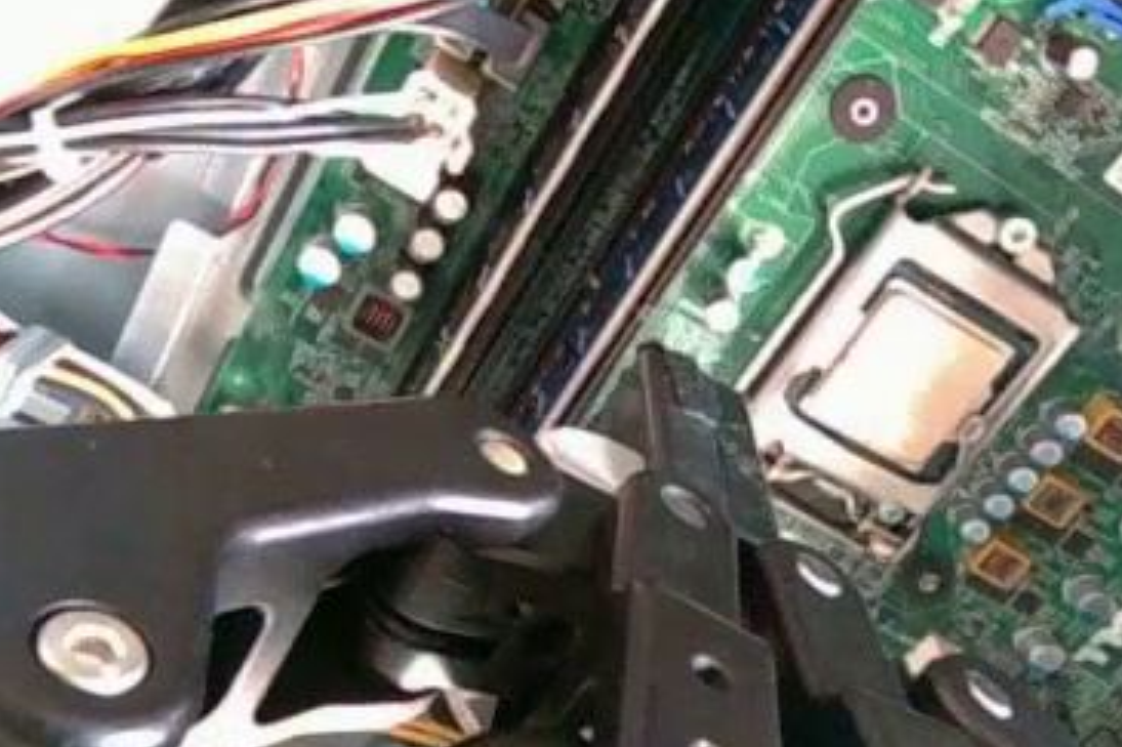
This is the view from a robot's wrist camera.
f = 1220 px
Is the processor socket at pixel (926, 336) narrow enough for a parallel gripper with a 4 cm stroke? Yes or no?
No
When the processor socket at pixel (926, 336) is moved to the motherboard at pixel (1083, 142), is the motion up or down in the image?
up
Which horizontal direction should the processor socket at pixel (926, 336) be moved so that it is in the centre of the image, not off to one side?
left
